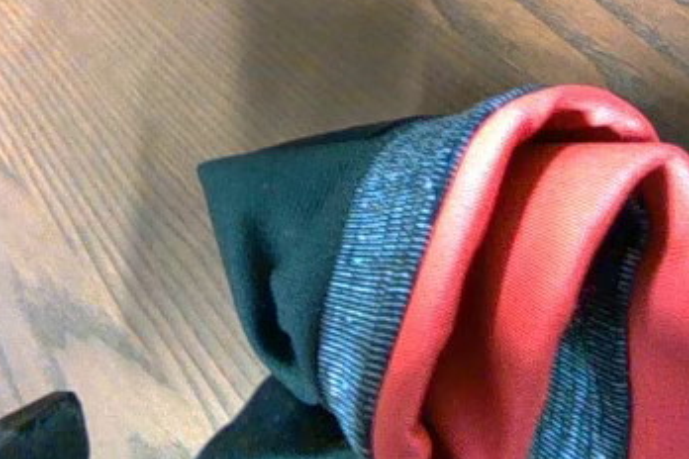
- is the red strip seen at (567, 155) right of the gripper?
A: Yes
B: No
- A: Yes
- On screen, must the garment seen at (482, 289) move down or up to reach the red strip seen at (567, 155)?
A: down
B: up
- B: up
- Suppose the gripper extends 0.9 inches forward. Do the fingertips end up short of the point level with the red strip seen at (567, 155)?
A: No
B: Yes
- A: No
